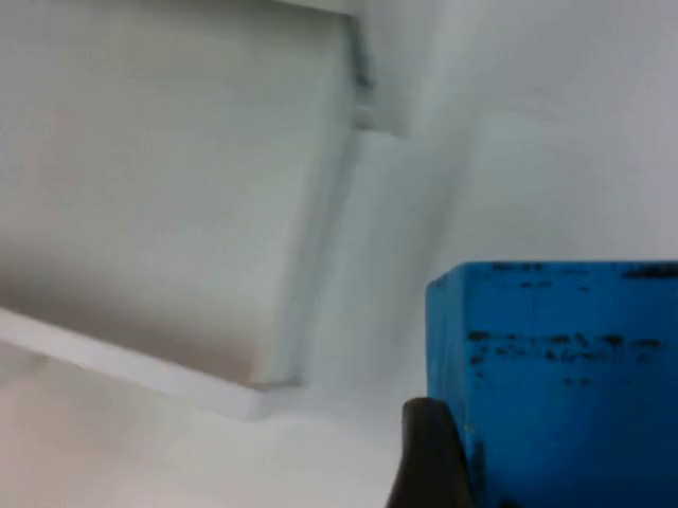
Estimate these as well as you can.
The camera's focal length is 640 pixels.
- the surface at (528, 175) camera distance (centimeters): 33
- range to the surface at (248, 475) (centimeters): 30
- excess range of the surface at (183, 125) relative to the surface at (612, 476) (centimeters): 27
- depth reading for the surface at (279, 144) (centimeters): 35
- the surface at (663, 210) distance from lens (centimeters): 31
